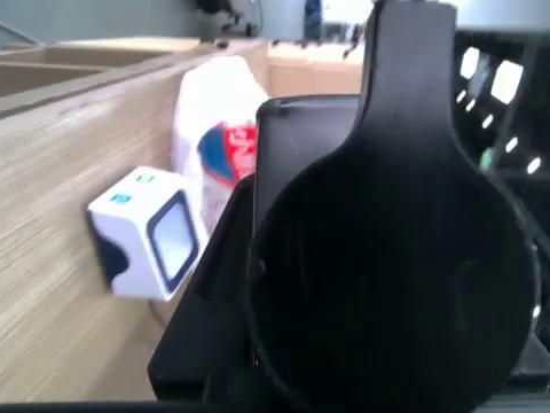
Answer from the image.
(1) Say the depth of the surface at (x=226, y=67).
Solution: Close to 0.523 m.
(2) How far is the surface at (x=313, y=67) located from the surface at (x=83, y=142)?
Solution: Close to 0.718 m.
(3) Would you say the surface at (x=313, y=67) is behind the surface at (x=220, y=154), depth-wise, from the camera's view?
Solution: Yep
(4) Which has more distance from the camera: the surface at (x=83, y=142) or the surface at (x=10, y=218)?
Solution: The surface at (x=83, y=142) sits farther back.
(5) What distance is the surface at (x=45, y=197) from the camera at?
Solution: Depth: 0.308 m.
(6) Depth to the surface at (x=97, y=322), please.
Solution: The camera is 0.396 m from the surface at (x=97, y=322).
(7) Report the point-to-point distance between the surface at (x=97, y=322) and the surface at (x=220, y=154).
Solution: Somewhere around 0.239 m.
